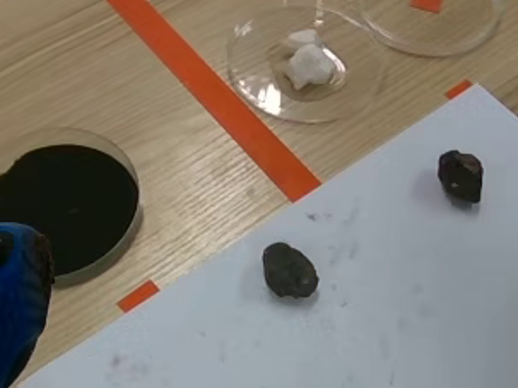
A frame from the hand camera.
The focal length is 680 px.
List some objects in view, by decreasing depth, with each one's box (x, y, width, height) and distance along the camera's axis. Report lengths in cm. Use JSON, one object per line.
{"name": "clear petri dish", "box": [227, 2, 158, 121], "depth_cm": 39.5}
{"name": "white crumpled piece", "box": [280, 29, 41, 27], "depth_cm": 38.5}
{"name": "white crumpled piece", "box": [285, 43, 52, 48], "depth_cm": 37.5}
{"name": "dark rock", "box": [438, 150, 46, 53], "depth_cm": 34.0}
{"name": "dark rock", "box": [263, 243, 57, 56], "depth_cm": 31.2}

